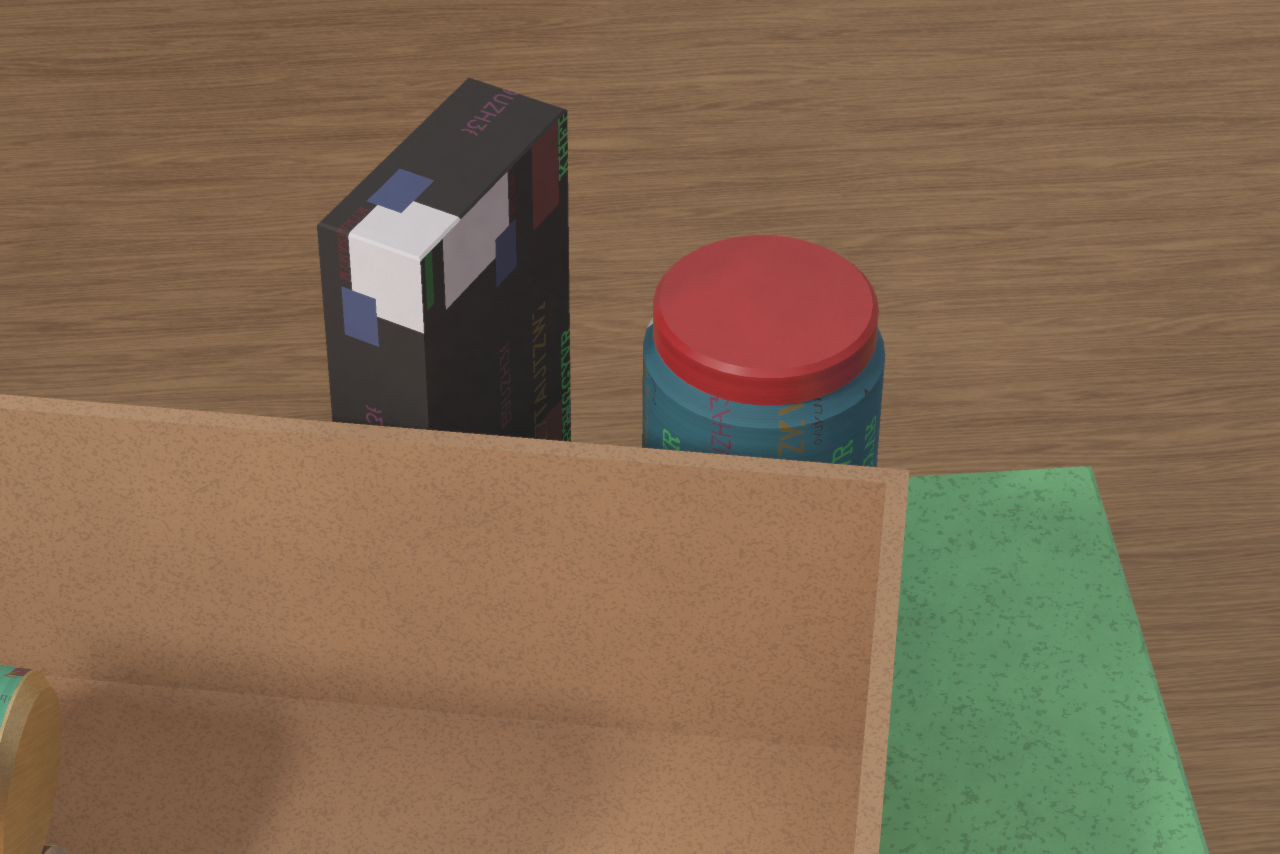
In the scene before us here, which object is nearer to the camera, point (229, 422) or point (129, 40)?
point (229, 422)

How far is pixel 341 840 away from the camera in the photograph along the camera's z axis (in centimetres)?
97.0

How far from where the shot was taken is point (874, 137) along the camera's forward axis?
230.3 cm

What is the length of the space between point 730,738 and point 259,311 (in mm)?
1192

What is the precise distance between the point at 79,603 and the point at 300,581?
7.6 centimetres

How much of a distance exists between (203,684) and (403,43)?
56.20 inches

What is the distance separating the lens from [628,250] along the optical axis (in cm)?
219.9

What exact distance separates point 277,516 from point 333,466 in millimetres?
30

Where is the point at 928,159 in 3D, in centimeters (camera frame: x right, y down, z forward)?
(21.3, -19.7, 228.3)

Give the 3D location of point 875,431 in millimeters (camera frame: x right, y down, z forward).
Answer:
(76, 1, 1001)

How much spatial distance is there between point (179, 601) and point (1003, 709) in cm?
27.1

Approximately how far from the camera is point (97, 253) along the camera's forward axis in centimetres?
219.3

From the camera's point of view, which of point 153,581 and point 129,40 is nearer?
point 153,581

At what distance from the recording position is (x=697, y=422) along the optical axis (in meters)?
0.974

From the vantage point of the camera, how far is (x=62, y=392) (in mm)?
2079

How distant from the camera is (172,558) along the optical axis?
98.0 cm

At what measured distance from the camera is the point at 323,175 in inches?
89.11

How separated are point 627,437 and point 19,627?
41.69 inches

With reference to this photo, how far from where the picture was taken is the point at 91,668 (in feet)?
3.340

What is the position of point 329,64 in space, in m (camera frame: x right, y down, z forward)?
(-0.238, -0.277, 2.370)
